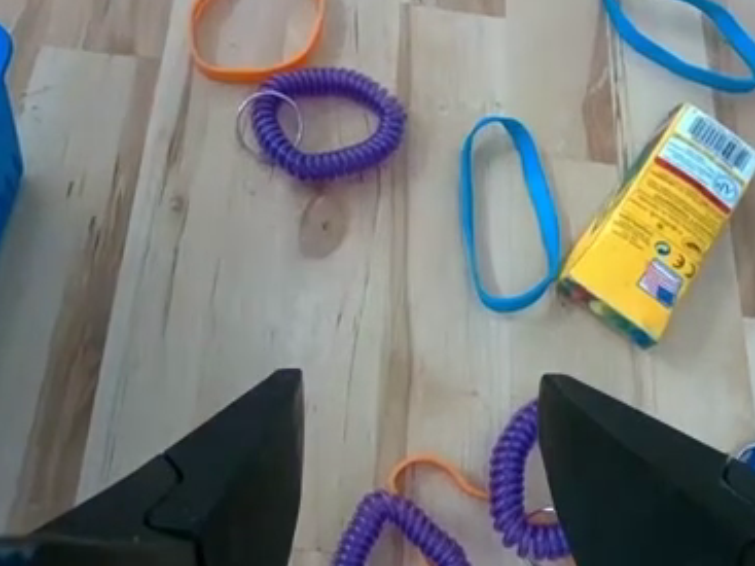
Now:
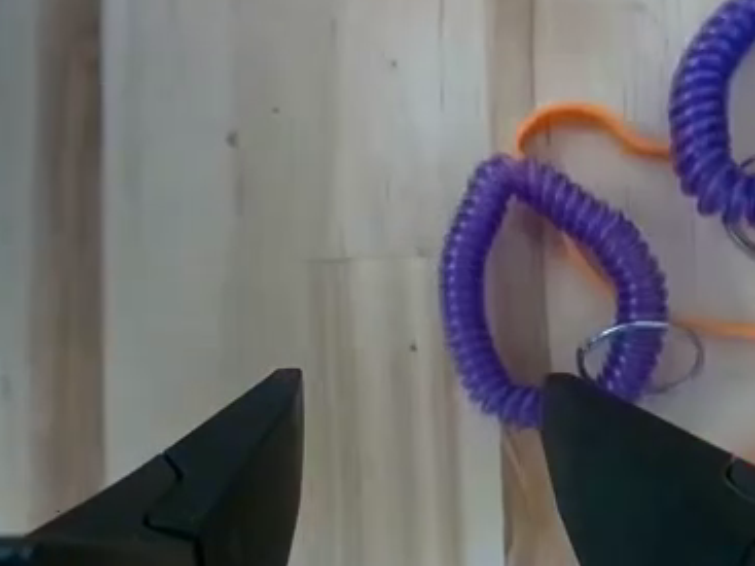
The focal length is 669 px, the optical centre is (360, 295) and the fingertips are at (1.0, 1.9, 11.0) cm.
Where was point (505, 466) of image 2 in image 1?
out of view
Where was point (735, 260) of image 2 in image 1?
out of view
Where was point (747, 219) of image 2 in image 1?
[533, 552]
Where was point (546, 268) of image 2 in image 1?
out of view
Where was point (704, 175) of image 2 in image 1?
[509, 521]
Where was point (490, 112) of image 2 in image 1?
[376, 452]
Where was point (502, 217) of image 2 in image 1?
[379, 533]
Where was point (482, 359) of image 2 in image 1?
out of view
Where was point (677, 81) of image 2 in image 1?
[495, 453]
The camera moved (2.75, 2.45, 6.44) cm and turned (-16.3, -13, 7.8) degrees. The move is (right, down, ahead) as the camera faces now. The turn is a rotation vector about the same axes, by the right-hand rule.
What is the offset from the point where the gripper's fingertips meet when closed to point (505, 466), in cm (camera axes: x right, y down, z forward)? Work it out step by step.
In image 1: out of view, so can't triangulate
Depth by eye ≈ 13.9 cm
Right of the camera = (x - centre x) · depth / focal length = (505 - 360) · 13.9 / 669 = 3.0 cm
Down from the camera = (y - centre y) · depth / focal length = (466 - 295) · 13.9 / 669 = 3.6 cm
Offset = (right, down, depth) - fingertips = (3.0, 3.6, 13.9) - (1.0, 1.9, 11.0) = (2.0, 1.7, 2.9) cm
Between the fingers? no
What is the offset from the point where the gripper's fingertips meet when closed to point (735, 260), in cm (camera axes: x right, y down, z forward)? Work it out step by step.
In image 1: out of view, so can't triangulate
Depth by eye ≈ 13.5 cm
Right of the camera = (x - centre x) · depth / focal length = (735 - 360) · 13.5 / 669 = 7.6 cm
Down from the camera = (y - centre y) · depth / focal length = (260 - 295) · 13.5 / 669 = -0.7 cm
Offset = (right, down, depth) - fingertips = (7.6, -0.7, 13.5) - (1.0, 1.9, 11.0) = (6.6, -2.6, 2.5) cm
Between the fingers? no
